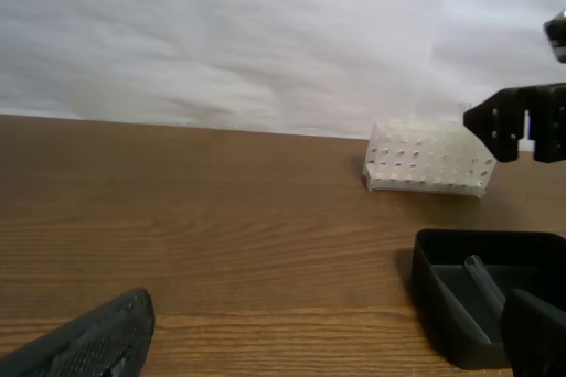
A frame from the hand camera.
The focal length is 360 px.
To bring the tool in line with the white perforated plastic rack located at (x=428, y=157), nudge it right.
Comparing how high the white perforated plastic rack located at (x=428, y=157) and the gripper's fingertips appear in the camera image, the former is higher.
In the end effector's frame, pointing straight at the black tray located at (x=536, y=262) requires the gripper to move down.
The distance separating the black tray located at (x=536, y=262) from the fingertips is 38.8 cm.
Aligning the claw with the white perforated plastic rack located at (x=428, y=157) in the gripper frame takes 11.7 cm right and 11.7 cm down.
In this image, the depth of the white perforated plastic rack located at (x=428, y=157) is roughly 48.9 cm.
